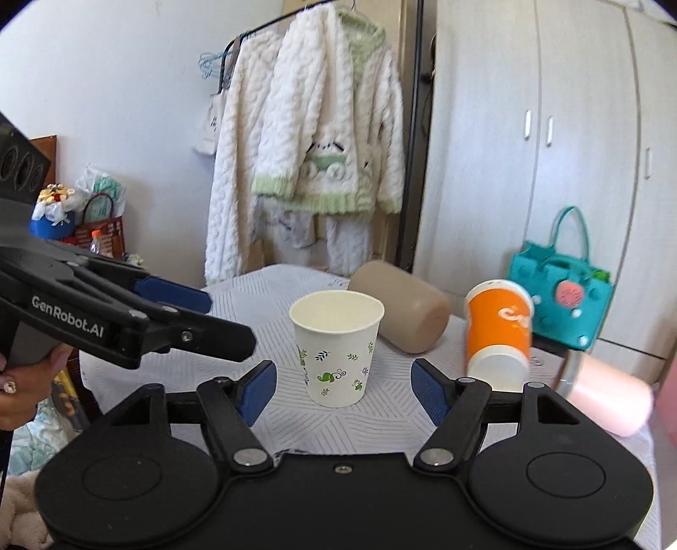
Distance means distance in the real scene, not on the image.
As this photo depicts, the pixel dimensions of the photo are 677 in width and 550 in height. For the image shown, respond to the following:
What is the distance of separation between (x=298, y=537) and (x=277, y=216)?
55.50 inches

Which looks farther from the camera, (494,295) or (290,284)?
(290,284)

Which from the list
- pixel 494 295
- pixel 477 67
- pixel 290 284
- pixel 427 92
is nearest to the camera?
pixel 494 295

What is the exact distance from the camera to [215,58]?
0.95 meters

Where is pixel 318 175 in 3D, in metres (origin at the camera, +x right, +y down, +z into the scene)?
(-0.059, -0.316, 0.781)

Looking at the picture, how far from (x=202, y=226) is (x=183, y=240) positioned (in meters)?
0.12

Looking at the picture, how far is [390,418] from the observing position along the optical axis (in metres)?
0.24

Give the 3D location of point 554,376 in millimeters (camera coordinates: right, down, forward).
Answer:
(250, 94, 301)

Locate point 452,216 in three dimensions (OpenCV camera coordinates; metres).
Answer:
(0.356, -0.258, 0.948)

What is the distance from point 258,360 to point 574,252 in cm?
92.6

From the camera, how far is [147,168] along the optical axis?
1.10m

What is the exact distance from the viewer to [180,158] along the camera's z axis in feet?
3.98

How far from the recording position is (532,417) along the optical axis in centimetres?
6.4

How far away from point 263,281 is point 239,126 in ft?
2.25

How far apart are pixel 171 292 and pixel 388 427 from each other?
0.19 meters

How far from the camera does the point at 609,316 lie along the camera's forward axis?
74.2 cm

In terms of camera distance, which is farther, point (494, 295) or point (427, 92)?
point (427, 92)

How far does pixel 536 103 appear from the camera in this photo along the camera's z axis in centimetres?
68.4

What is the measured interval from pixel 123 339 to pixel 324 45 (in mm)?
845

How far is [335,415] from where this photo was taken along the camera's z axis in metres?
0.24

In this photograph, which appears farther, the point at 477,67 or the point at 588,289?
the point at 477,67

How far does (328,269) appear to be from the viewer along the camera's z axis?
46.52 inches

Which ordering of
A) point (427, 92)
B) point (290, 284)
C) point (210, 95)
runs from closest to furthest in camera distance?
point (290, 284) < point (427, 92) < point (210, 95)
